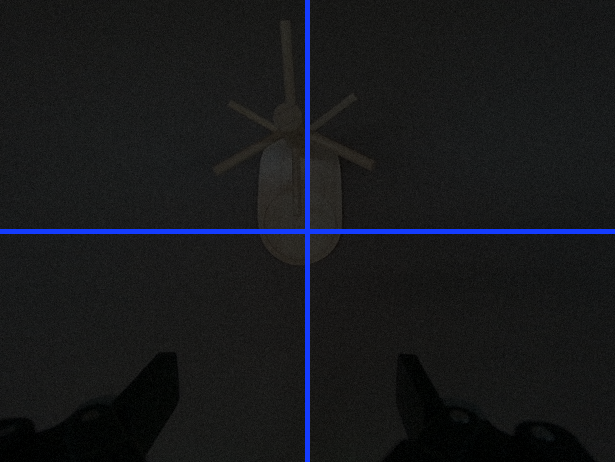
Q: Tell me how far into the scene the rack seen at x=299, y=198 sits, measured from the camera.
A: ~43.9 cm.
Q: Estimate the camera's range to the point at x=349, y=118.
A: ~59.9 cm.
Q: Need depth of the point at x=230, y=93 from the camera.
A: ~59.5 cm.
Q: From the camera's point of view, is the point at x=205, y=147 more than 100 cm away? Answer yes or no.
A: No.
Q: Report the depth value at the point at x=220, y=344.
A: ~64.9 cm.
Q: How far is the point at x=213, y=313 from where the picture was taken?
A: ~64.1 cm.
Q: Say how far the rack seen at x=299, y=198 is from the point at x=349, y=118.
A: ~22.8 cm.
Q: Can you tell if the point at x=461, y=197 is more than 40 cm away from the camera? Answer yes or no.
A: Yes.
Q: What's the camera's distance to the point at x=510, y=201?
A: ~61.4 cm.
